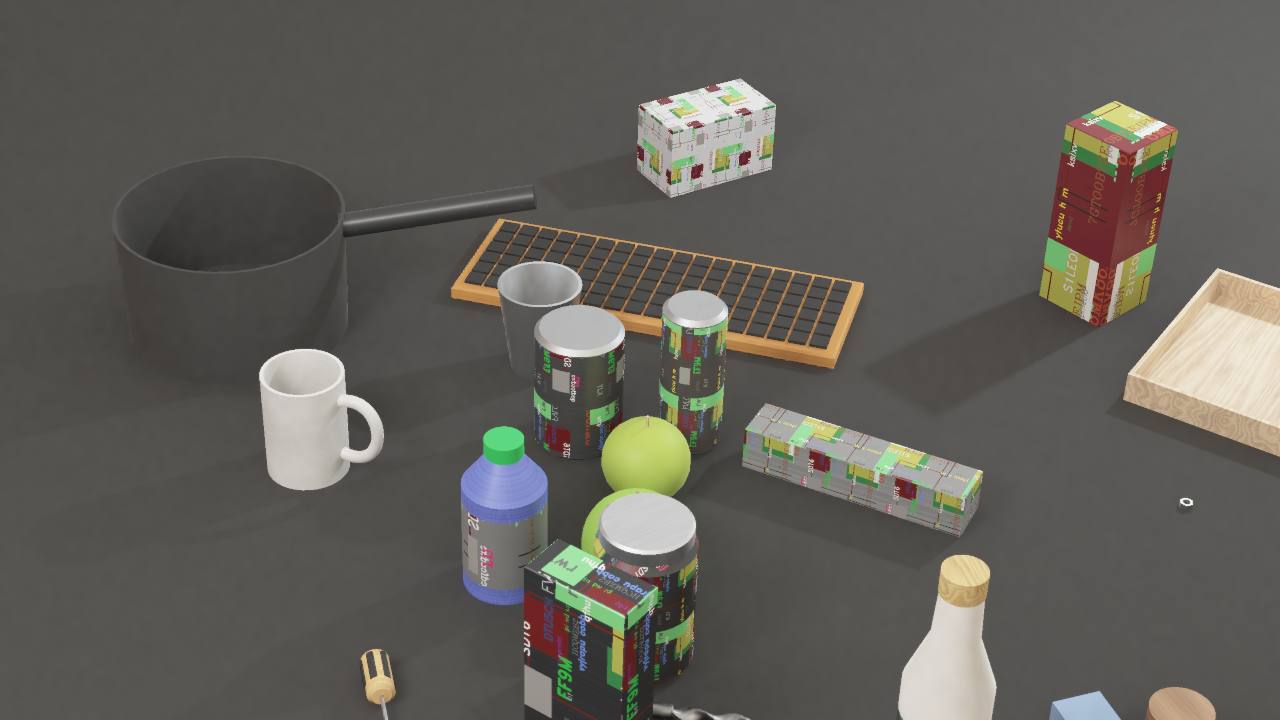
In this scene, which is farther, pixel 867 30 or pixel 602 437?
pixel 867 30

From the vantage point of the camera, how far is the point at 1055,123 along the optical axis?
90.27 inches

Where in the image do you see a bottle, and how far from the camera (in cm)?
(952, 651), 134.0 cm

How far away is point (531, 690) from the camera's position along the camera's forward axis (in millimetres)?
1450

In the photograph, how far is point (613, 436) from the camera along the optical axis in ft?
5.639

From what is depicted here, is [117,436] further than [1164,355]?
No

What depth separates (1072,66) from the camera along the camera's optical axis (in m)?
2.405

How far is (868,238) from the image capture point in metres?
2.088

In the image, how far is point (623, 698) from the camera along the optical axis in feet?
4.583

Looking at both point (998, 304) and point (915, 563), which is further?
point (998, 304)

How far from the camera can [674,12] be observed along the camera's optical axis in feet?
8.171

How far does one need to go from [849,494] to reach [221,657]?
1.691 feet

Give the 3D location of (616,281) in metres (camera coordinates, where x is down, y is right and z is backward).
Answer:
(-0.072, -0.022, -1.986)

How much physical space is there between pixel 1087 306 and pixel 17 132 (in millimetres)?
1091

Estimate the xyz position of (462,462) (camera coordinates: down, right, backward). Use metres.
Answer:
(0.084, -0.146, -1.778)

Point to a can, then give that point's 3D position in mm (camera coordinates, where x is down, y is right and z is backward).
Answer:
[578,380], at (16, -49, -1734)

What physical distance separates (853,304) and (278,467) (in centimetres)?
55.4

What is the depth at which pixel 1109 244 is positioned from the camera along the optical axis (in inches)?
75.69

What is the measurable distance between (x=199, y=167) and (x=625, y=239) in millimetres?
408
